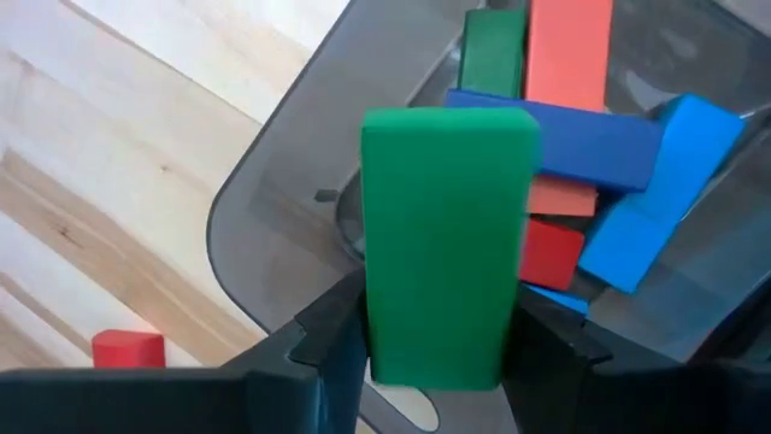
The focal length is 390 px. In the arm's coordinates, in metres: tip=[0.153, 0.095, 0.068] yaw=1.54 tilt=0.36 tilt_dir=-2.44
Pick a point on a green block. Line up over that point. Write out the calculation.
Green block: at (448, 241)
Going straight down, the gripper lands at: (428, 286)
Offset right in the picture ≈ 0.008 m
Offset up in the picture ≈ 0.016 m
Picture right, in the arm's axes = (cos(yaw), sin(yaw)) = (cos(1.54), sin(1.54)) = (0.031, 1.000)
Picture up, in the arm's axes = (-sin(yaw), cos(yaw)) = (-1.000, 0.031)
Move = offset right · picture right + offset up · picture up = 0.008 · (0.031, 1.000) + 0.016 · (-1.000, 0.031) = (-0.016, 0.008) m
Target = tip + move = (0.153, 0.095) + (-0.016, 0.008) = (0.137, 0.103) m
Length of the move = √((-0.016)² + 0.008²) = 0.018 m
Lined up before the move (within 0.02 m)? 0.018 < 0.02, so yes
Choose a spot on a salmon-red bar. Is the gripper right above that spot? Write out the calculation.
Salmon-red bar: at (569, 54)
Going straight down, the gripper lands at: (428, 286)
Offset right in the picture ≈ 0.045 m
Offset up in the picture ≈ 0.077 m
Picture right, in the arm's axes = (cos(yaw), sin(yaw)) = (cos(1.54), sin(1.54)) = (0.031, 1.000)
Picture up, in the arm's axes = (-sin(yaw), cos(yaw)) = (-1.000, 0.031)
Move = offset right · picture right + offset up · picture up = 0.045 · (0.031, 1.000) + 0.077 · (-1.000, 0.031) = (-0.076, 0.047) m
Target = tip + move = (0.153, 0.095) + (-0.076, 0.047) = (0.077, 0.142) m
Length of the move = √((-0.076)² + 0.047²) = 0.089 m
Lined up (within 0.02 m)? 0.089 ≥ 0.02, so no
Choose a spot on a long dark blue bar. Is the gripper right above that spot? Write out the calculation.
Long dark blue bar: at (566, 142)
Going straight down, the gripper lands at: (428, 286)
Offset right in the picture ≈ 0.043 m
Offset up in the picture ≈ 0.043 m
Picture right, in the arm's axes = (cos(yaw), sin(yaw)) = (cos(1.54), sin(1.54)) = (0.031, 1.000)
Picture up, in the arm's axes = (-sin(yaw), cos(yaw)) = (-1.000, 0.031)
Move = offset right · picture right + offset up · picture up = 0.043 · (0.031, 1.000) + 0.043 · (-1.000, 0.031) = (-0.042, 0.044) m
Target = tip + move = (0.153, 0.095) + (-0.042, 0.044) = (0.111, 0.139) m
Length of the move = √((-0.042)² + 0.044²) = 0.061 m
Lined up (within 0.02 m)? 0.061 ≥ 0.02, so no
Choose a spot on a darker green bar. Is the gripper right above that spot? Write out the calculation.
Darker green bar: at (494, 54)
Going straight down, the gripper lands at: (428, 286)
Offset right in the picture ≈ 0.017 m
Offset up in the picture ≈ 0.080 m
Picture right, in the arm's axes = (cos(yaw), sin(yaw)) = (cos(1.54), sin(1.54)) = (0.031, 1.000)
Picture up, in the arm's axes = (-sin(yaw), cos(yaw)) = (-1.000, 0.031)
Move = offset right · picture right + offset up · picture up = 0.017 · (0.031, 1.000) + 0.080 · (-1.000, 0.031) = (-0.079, 0.019) m
Target = tip + move = (0.153, 0.095) + (-0.079, 0.019) = (0.074, 0.114) m
Length of the move = √((-0.079)² + 0.019²) = 0.081 m
Lined up (within 0.02 m)? 0.081 ≥ 0.02, so no
